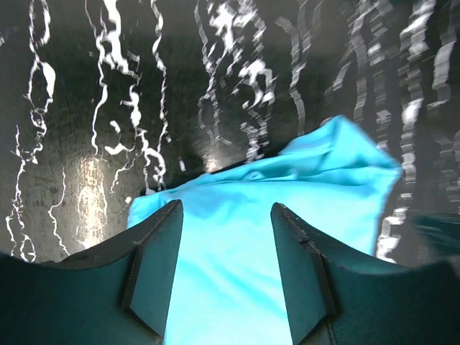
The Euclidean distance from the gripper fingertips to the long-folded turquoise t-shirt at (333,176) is 7.2 inches.
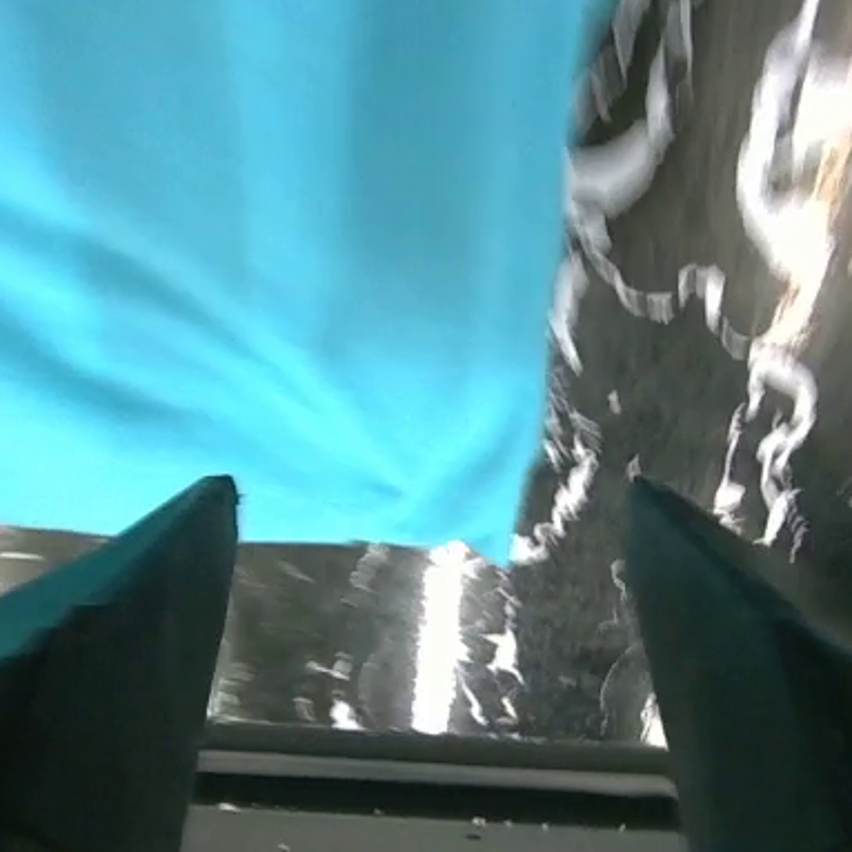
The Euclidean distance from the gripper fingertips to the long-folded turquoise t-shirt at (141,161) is 3.1 inches.
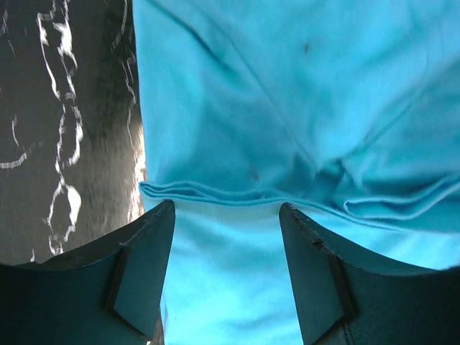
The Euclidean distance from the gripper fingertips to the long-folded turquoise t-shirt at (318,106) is 3.0 inches.
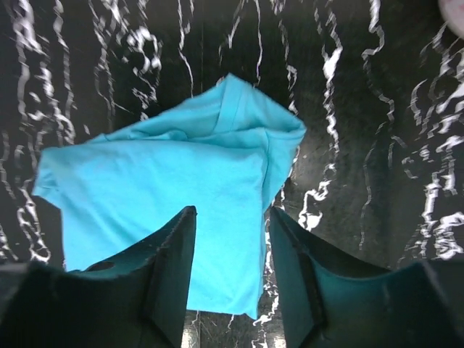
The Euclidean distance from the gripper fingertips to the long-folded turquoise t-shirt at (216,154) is 4.9 inches.
